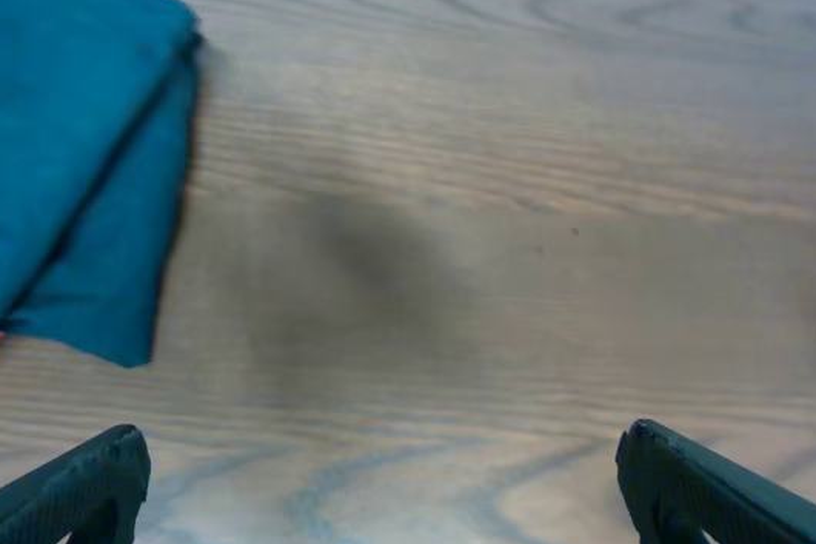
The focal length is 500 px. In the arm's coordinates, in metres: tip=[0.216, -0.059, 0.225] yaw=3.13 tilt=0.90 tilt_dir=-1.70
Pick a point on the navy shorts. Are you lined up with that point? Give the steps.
Navy shorts: at (22, 164)
Where the gripper would land, going straight down: (324, 487)
Gap right in the image: about -0.176 m
Gap up in the image: about 0.154 m
Image right, in the arm's axes = (cos(yaw), sin(yaw)) = (cos(3.13), sin(3.13)) = (-1.000, 0.012)
Image up, in the arm's axes = (-sin(yaw), cos(yaw)) = (-0.012, -1.000)
Move = gap right * image right + gap up * image up = -0.176 * (-1.000, 0.012) + 0.154 * (-0.012, -1.000) = (0.174, -0.156) m
Goal = tip + move = (0.216, -0.059) + (0.174, -0.156) = (0.390, -0.215) m
Distance to move = sqrt(0.174^2 + (-0.156)^2) = 0.234 m
Lined up (within 0.02 m)? 0.234 >= 0.02, so no
